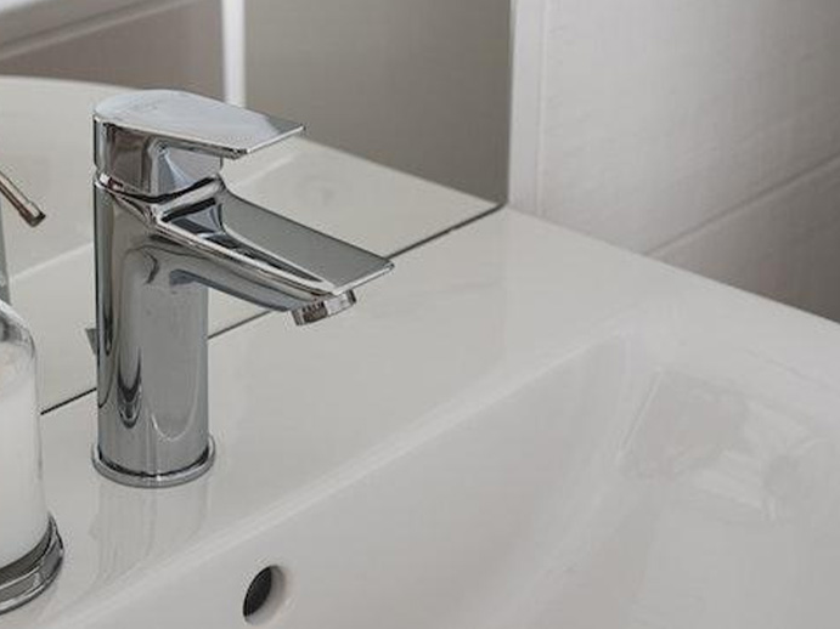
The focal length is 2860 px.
the faucet lever handle seen at (175, 139) camera range (metres) ... 1.1
the surface at (401, 428)–the faucet lever handle seen at (175, 139) distance (metres) ... 0.2
lens-to-surface at (401, 428) distance (metres) ... 1.3
